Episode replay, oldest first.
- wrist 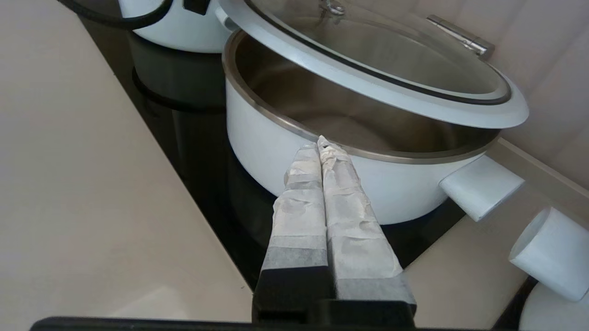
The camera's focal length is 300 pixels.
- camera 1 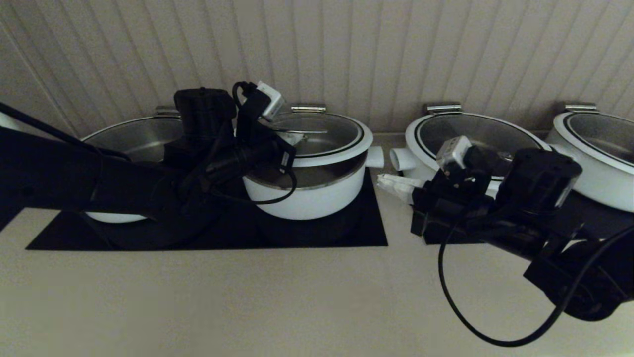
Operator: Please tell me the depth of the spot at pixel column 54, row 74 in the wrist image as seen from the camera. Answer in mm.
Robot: 427
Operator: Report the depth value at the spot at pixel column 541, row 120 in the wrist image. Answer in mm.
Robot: 402
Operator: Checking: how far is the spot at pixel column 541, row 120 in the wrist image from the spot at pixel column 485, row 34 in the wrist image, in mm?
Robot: 146
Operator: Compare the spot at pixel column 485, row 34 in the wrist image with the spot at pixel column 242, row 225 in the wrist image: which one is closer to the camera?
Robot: spot at pixel column 242, row 225 in the wrist image
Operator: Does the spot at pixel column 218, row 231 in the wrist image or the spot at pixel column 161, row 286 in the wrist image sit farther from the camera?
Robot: spot at pixel column 218, row 231 in the wrist image
